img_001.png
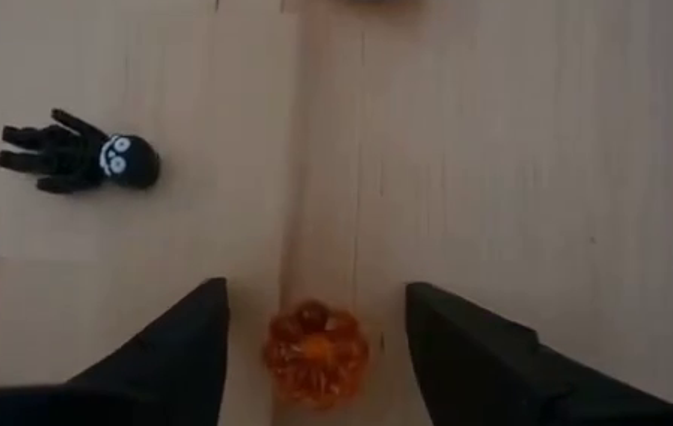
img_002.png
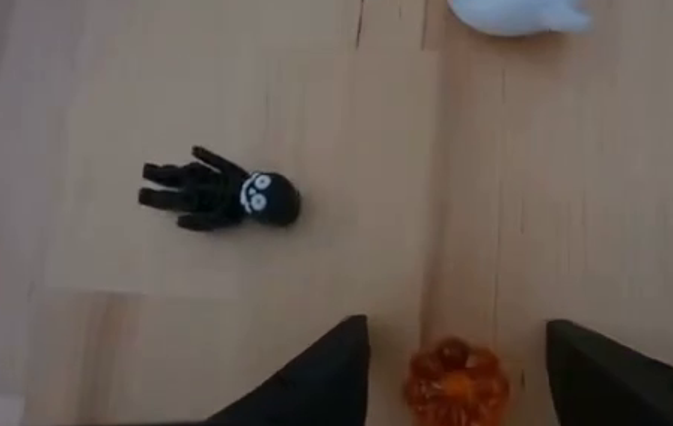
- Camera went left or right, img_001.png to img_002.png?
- left
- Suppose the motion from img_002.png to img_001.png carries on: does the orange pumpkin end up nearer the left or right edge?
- left
